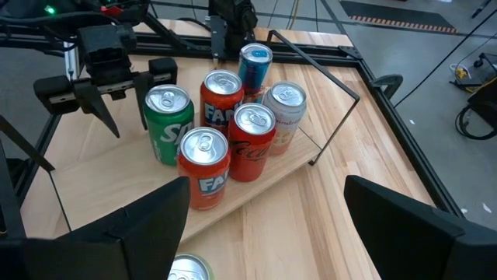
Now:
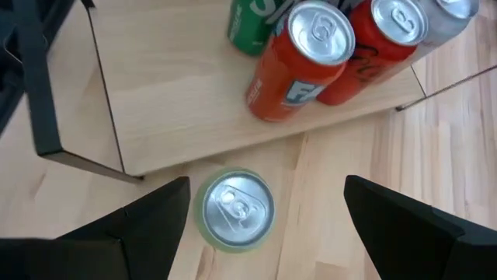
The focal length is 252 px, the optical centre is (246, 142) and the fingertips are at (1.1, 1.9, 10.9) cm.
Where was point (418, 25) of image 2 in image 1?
[270, 118]
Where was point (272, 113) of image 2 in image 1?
[202, 204]
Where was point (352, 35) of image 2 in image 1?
[225, 139]
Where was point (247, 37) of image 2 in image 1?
[168, 156]
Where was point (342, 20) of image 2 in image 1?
[216, 133]
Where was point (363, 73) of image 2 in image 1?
[251, 156]
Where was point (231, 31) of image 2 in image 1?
[157, 155]
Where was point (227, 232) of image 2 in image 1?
out of view
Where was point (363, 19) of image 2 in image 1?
[234, 126]
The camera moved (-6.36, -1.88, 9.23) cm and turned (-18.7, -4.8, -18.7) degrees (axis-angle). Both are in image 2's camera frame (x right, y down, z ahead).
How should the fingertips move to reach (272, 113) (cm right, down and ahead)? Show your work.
Same point in image 1: (202, 204)
Lens distortion: small
Without the rotation = (202, 204) rotated by (18.7, 4.8, 18.7) degrees = (220, 108)
Disparity in x = 220 - 272 = -52 px
Pixels from centre = 220 - 246 = -26 px
Depth = (focal length × move right - pixels from centre × move ahead) / disparity = (252 × (-6.36) - (-26) × 9.23) / (-52) = (-1602.72 - (-239.98)) / (-52) = -1362.74 / (-52) = 26.2 cm
Right of the camera = (x - centre x) × depth / focal length = (272 - 246) × 26.2 / 252 = 2.7 cm
Down from the camera = (y - centre y) × depth / focal length = (113 - 142) × 26.2 / 252 = -3.0 cm
Offset = (right, down, depth) - fingertips = (2.7, -3.0, 26.2) - (1.1, 1.9, 10.9) = (1.6, -4.9, 15.3) cm
Between the fingers? no
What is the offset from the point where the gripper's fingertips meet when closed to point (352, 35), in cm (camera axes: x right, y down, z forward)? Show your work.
Same point in image 1: (225, 139)
Lens distortion: small
Without the rotation = (225, 139) rotated by (18.7, 4.8, 18.7) degrees = (261, 51)
Disparity in x = 261 - 352 = -91 px
Pixels from centre = 261 - 246 = 15 px
Depth = (focal length × move right - pixels from centre × move ahead) / disparity = (252 × (-6.36) - 15 × 9.23) / (-91) = (-1602.72 - 138.45) / (-91) = -1741.17 / (-91) = 19.1 cm
Right of the camera = (x - centre x) × depth / focal length = (352 - 246) × 19.1 / 252 = 8.0 cm
Down from the camera = (y - centre y) × depth / focal length = (35 - 142) × 19.1 / 252 = -8.1 cm
Offset = (right, down, depth) - fingertips = (8.0, -8.1, 19.1) - (1.1, 1.9, 10.9) = (6.9, -10.0, 8.2) cm
Between the fingers? no
